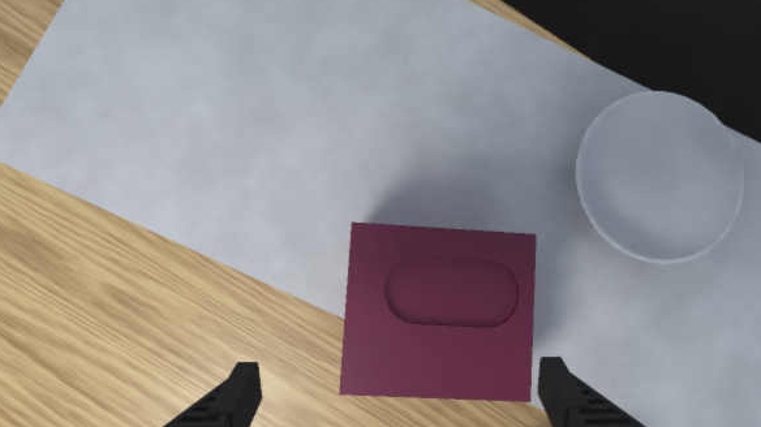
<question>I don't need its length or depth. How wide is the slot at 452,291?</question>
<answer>About 40 millimetres</answer>
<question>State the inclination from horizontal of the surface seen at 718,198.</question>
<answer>About 56 deg</answer>
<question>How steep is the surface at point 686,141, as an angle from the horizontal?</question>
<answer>About 43 deg</answer>
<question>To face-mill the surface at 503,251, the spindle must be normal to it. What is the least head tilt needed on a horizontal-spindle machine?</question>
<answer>About 90 deg</answer>
